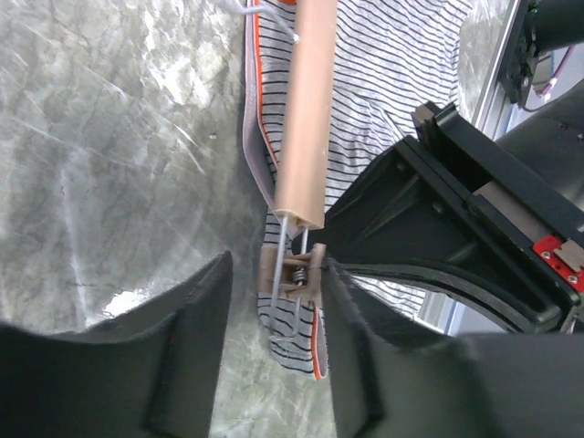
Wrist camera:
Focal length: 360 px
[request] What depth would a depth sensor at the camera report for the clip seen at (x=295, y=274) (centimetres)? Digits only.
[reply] 17.1
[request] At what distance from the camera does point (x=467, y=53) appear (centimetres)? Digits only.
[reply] 38.1
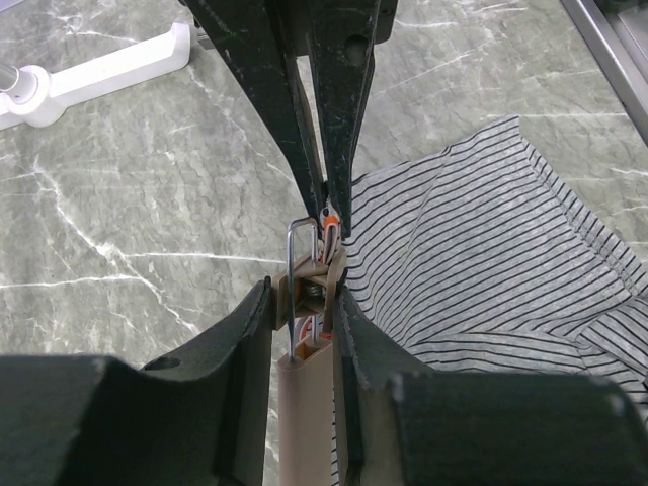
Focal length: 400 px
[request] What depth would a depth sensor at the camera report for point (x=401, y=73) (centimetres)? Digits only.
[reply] 33.2
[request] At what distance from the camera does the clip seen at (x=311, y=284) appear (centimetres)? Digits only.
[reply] 15.2
